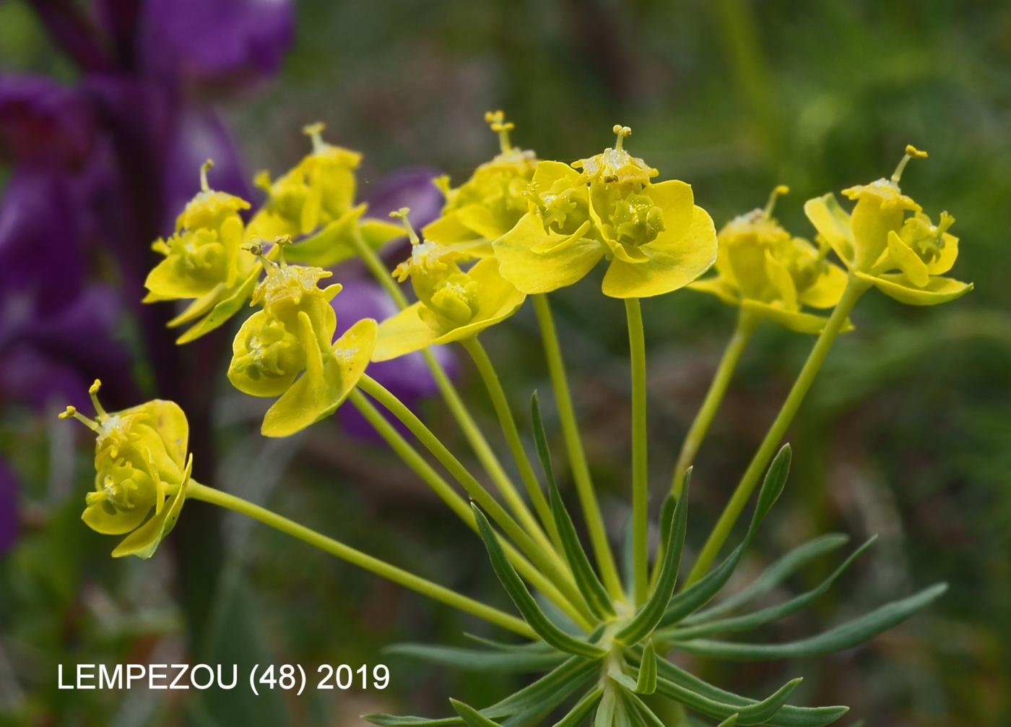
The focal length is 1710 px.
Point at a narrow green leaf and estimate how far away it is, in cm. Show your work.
Location: (825, 638)
Edge pixels: (679, 648), (947, 590)
Size in pixels = sqrt((947 - 679)^2 + (648 - 590)^2) = 274 px
Real size ≈ 1.5 cm
Distance = focal length * real size / size in pixels = 1710 * 1.5 / 274 = 9.4 cm
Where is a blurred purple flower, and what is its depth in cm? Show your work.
Location: (385, 371)
Edge pixels: (355, 280), (401, 428)
Size in pixels = sqrt((401 - 355)^2 + (428 - 280)^2) = 155 px
Real size ≈ 1.2 cm
Distance = focal length * real size / size in pixels = 1710 * 1.2 / 155 = 13.2 cm
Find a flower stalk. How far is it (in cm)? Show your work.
Location: (360, 559)
Edge pixels: (190, 483), (533, 632)
Size in pixels = sqrt((533 - 190)^2 + (632 - 483)^2) = 374 px
Real size ≈ 1.8 cm
Distance = focal length * real size / size in pixels = 1710 * 1.8 / 374 = 8.2 cm
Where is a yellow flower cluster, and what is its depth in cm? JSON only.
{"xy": [297, 347], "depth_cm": 8.3}
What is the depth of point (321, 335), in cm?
8.3
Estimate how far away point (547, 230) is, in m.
0.083
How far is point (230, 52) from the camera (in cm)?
15.4
